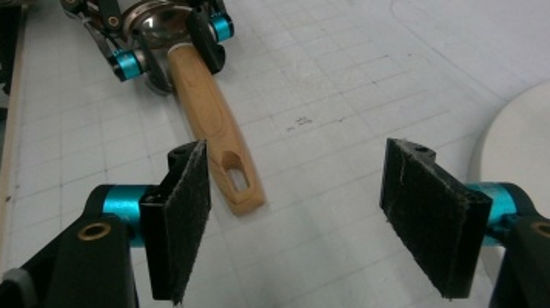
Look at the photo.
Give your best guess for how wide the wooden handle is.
0.022 m

